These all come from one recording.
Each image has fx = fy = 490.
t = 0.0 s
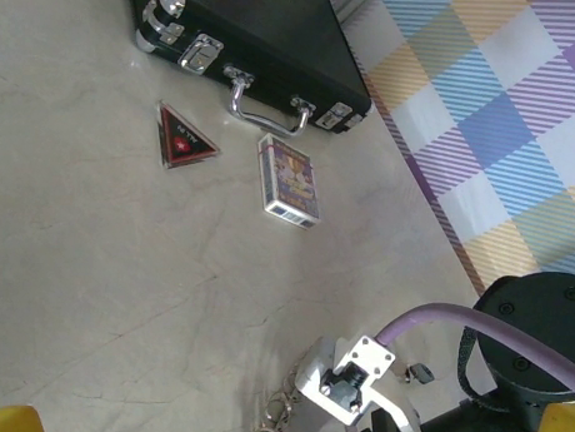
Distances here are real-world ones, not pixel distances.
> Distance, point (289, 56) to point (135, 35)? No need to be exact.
Approx. 149 mm
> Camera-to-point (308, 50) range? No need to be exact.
Approx. 545 mm
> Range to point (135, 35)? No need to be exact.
Approx. 450 mm
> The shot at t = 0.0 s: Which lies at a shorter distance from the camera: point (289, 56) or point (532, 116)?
Point (289, 56)
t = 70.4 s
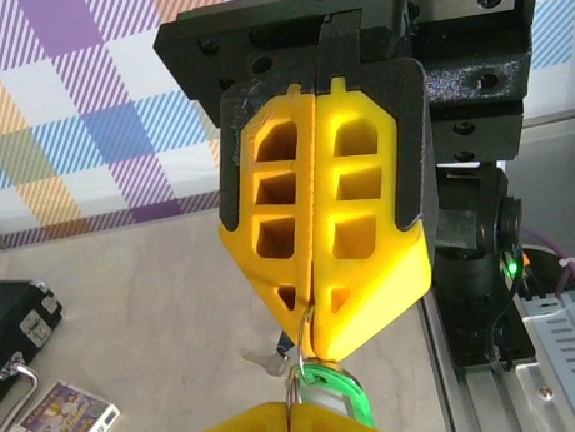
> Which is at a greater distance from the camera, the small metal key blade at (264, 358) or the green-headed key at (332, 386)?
The small metal key blade
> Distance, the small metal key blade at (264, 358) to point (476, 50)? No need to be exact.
Approx. 408 mm
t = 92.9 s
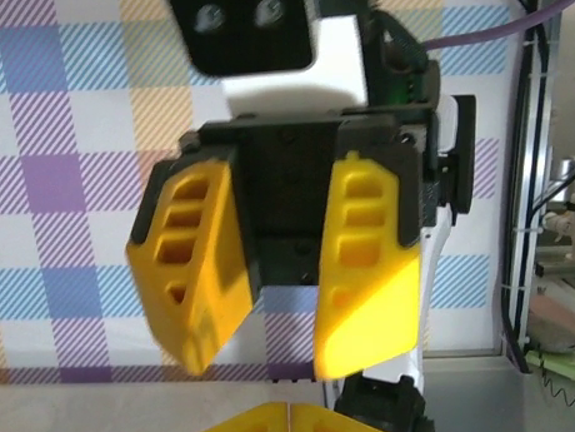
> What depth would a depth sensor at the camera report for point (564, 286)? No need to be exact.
Approx. 1047 mm
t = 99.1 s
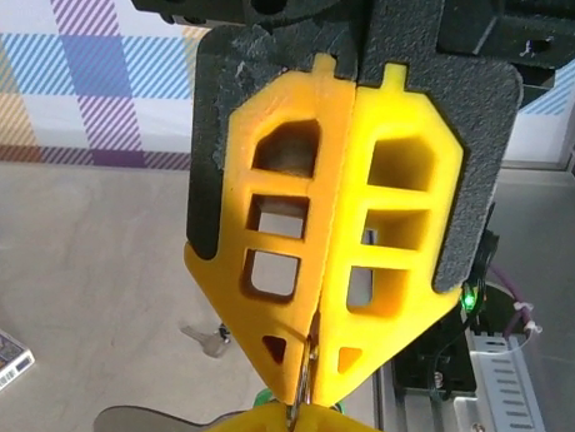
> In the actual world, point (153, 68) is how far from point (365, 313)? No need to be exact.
Approx. 691 mm
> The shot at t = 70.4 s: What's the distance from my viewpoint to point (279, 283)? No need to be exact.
Approx. 114 mm
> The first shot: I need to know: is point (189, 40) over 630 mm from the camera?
No
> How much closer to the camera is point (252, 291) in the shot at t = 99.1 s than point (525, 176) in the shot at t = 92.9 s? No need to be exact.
603 mm
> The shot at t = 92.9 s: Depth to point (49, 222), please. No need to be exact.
Approx. 754 mm
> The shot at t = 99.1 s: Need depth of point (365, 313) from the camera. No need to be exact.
Approx. 92 mm
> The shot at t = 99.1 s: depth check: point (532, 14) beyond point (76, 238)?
No
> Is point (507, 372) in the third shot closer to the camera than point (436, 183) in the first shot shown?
Yes
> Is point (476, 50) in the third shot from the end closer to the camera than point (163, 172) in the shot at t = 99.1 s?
Yes
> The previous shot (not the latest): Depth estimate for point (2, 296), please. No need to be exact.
Approx. 782 mm
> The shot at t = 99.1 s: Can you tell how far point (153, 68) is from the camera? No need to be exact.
Approx. 711 mm
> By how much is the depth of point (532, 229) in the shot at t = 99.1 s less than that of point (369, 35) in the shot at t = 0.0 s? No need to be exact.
312 mm
